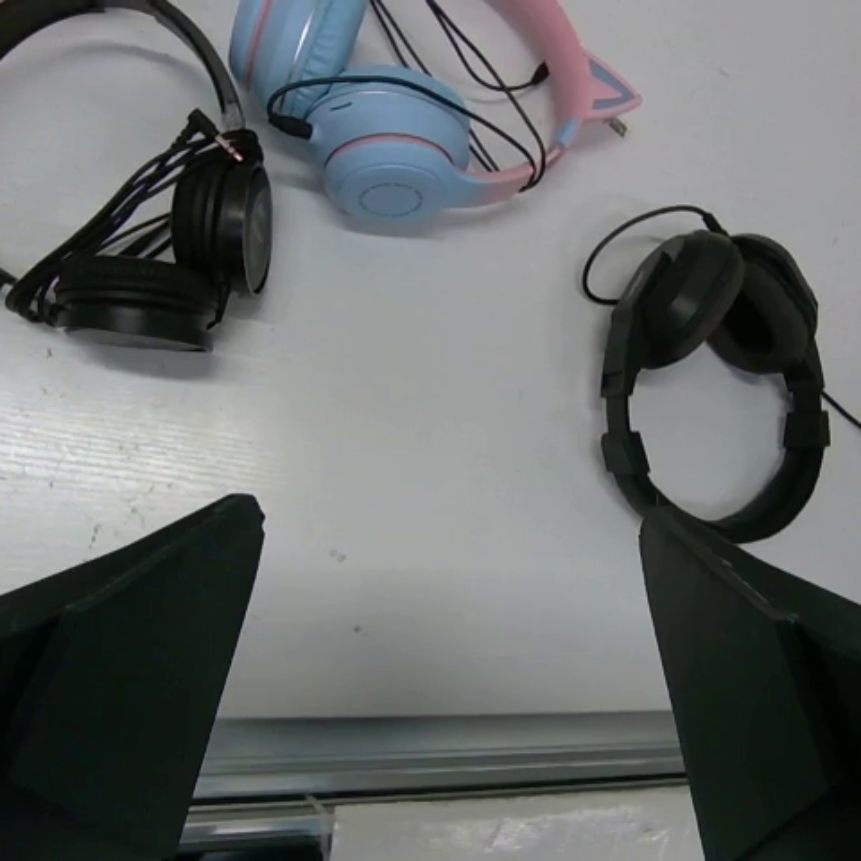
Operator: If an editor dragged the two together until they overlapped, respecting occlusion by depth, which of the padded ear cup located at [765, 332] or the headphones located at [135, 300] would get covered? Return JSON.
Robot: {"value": "the padded ear cup"}
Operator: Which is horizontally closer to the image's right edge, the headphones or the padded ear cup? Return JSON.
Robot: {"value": "the padded ear cup"}
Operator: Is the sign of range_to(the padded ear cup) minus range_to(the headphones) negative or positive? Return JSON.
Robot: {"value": "positive"}
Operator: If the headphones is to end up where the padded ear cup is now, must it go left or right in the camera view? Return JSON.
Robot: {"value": "right"}
